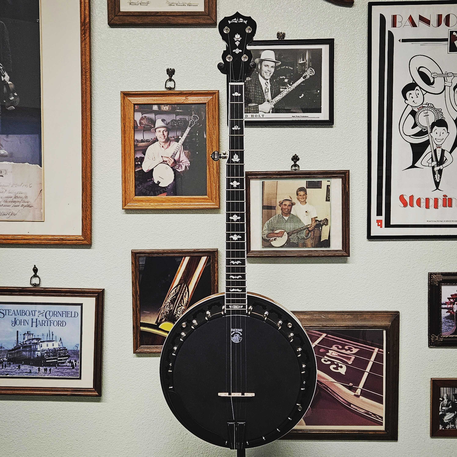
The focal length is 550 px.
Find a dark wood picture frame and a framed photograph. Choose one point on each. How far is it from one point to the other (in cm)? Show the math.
Dark wood picture frame: at (390, 369), depth ≈ 138.6 cm
Framed photograph: at (352, 376), depth ≈ 139.2 cm
Offset in the image plane ≈ 9.6 cm
Depth offset = 139.2 - 138.6 = 0.6 cm
Distance = √(offset in the image plane² + depth offset²) = √(9.6² + 0.6²) = 9.6 cm
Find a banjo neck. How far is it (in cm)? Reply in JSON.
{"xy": [236, 204], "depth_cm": 119.5}
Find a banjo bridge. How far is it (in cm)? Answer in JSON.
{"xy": [236, 394], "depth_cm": 119.8}
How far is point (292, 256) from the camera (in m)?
1.380
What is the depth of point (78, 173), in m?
1.384
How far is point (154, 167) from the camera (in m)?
1.379
